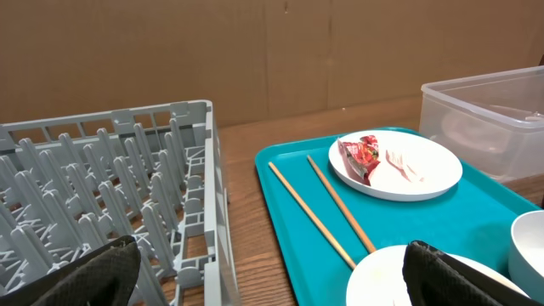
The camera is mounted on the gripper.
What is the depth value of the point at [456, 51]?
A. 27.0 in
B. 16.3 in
A
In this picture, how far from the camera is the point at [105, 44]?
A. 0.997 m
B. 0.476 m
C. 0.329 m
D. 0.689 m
B
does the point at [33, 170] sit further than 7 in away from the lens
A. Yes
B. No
A
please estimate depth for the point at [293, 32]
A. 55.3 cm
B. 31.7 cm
A
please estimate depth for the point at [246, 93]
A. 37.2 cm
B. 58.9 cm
B
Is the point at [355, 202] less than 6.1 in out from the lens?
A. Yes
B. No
B
